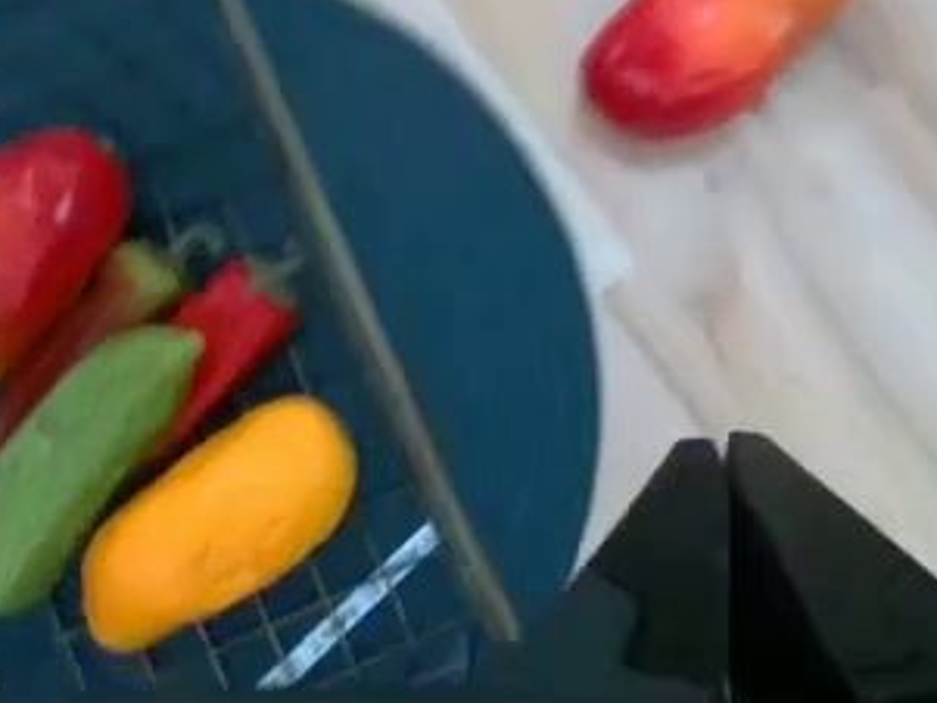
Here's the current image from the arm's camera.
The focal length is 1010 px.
length of the vegetable at (241, 508) = 10.8 cm
the vegetable at (241, 508) width across = 5.2 cm
